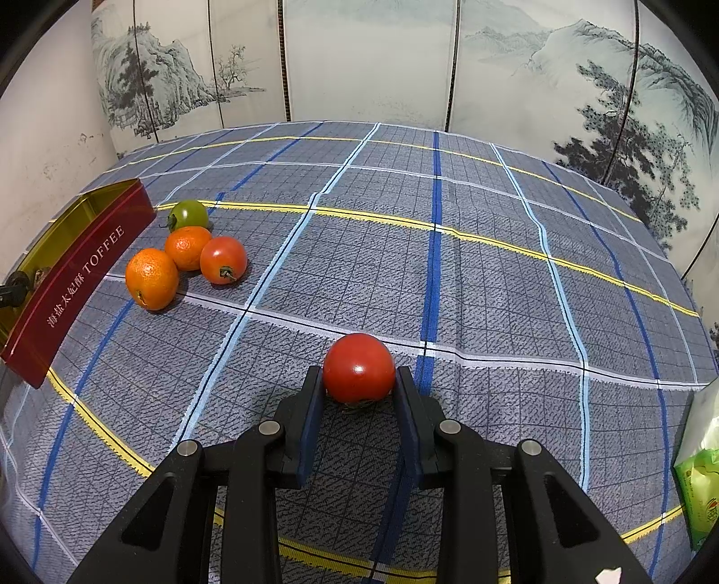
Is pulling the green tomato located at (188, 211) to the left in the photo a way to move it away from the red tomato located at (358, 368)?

yes

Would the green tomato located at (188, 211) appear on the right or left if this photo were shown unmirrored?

left

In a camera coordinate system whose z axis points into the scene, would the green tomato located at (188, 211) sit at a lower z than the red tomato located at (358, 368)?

no

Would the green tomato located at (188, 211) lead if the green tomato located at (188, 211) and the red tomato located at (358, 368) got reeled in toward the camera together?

no

